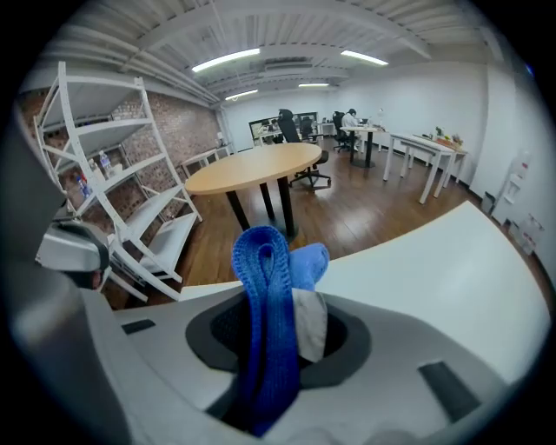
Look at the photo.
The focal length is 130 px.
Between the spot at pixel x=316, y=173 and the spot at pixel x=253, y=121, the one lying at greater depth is the spot at pixel x=253, y=121.
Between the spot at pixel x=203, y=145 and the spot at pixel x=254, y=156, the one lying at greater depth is the spot at pixel x=203, y=145.
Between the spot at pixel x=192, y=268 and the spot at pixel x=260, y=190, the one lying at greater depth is the spot at pixel x=260, y=190.
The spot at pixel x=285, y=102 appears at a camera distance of 15 ft.
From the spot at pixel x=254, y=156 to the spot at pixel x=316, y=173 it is 5 ft.
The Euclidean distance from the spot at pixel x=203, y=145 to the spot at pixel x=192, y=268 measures 13 ft.
